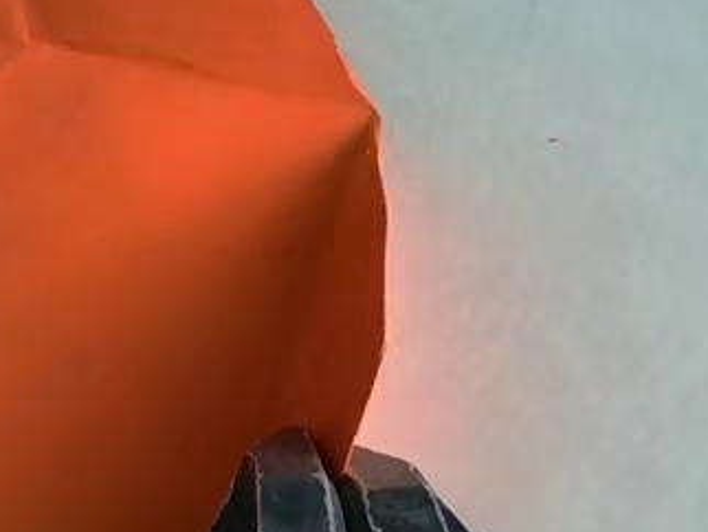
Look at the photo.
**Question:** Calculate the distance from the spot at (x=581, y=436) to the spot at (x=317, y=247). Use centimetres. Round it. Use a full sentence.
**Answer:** The spot at (x=581, y=436) and the spot at (x=317, y=247) sit about 5 cm from each other.

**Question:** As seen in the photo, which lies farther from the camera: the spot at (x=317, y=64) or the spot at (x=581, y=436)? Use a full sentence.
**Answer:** Seen from the camera, of the spot at (x=317, y=64) and the spot at (x=581, y=436) the further one is the spot at (x=317, y=64).

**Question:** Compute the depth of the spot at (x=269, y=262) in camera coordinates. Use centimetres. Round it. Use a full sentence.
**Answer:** The spot at (x=269, y=262) appears at a camera distance of 13 cm.

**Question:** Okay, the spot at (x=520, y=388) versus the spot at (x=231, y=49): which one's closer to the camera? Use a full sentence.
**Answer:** Measured from the camera, the closer of the spot at (x=520, y=388) and the spot at (x=231, y=49) is the spot at (x=520, y=388).

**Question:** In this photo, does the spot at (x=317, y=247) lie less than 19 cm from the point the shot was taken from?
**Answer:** yes

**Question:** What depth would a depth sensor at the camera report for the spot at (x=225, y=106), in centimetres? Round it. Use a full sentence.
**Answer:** The camera sees the spot at (x=225, y=106) at a depth of 14 cm.

